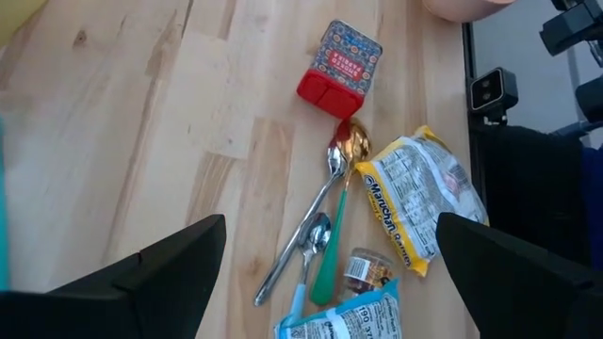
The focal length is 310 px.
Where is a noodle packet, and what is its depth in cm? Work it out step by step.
Position in the image: (415, 179)
Edge pixels: (382, 225), (466, 172)
Size in the image = √((466 − 382)² + (225 − 172)²) = 99 px
Actual size ≈ 10.6 cm
Depth = focal length × actual size ÷ size in the image = 310 × 10.6 ÷ 99 = 33.2 cm
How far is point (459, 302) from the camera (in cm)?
32.7
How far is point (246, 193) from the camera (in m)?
0.29
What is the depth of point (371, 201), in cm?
31.4
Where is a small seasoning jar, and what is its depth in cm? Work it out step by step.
Position in the image: (369, 273)
Edge pixels: (344, 273), (386, 283)
Size in the image = √((386 − 344)² + (283 − 273)²) = 43 px
Actual size ≈ 3.7 cm
Depth = focal length × actual size ÷ size in the image = 310 × 3.7 ÷ 43 = 26.7 cm
